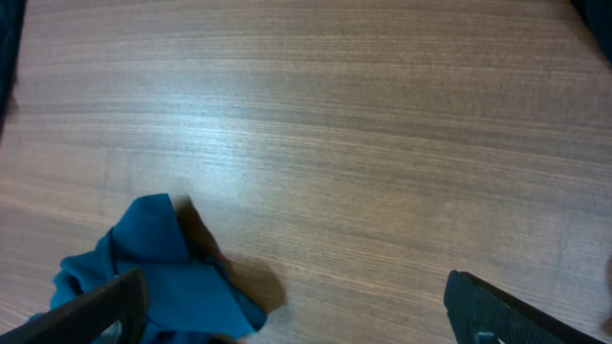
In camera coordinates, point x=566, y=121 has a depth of 10in.
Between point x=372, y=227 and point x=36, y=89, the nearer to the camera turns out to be point x=372, y=227.
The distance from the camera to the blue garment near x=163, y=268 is 12in.
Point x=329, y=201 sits 12in from the camera.
